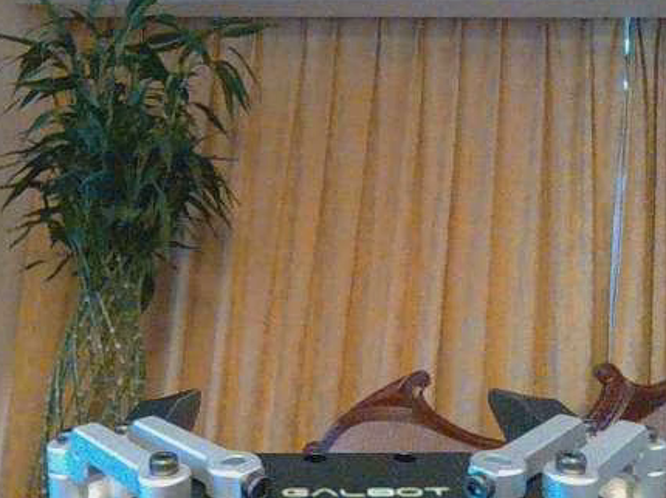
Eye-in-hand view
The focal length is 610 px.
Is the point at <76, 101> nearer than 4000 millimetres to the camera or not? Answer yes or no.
Yes
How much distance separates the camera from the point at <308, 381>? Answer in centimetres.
249.4 centimetres
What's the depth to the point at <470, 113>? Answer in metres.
2.533 metres
